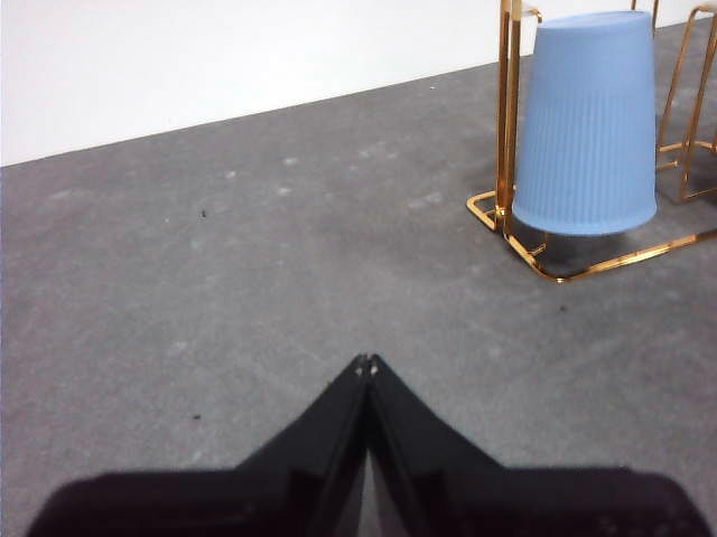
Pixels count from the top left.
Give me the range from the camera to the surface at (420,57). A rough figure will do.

71 cm

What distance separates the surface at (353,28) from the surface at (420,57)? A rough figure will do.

10 cm

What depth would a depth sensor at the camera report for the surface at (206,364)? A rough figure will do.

30 cm

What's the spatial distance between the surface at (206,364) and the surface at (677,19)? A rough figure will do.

89 cm

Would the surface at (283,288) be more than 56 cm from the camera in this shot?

No

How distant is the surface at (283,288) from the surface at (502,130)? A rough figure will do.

19 cm

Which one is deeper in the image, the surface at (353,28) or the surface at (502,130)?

The surface at (353,28)

